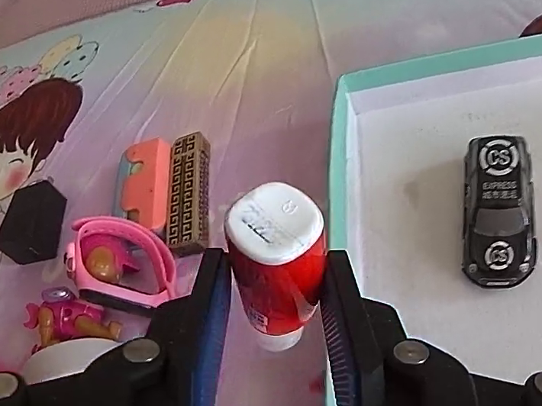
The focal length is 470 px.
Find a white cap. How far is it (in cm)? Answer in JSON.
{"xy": [275, 222], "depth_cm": 10.2}
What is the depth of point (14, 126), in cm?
40.9
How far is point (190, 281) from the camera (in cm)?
24.9
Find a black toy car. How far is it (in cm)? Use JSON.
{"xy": [500, 222], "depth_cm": 17.6}
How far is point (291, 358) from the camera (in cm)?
19.9
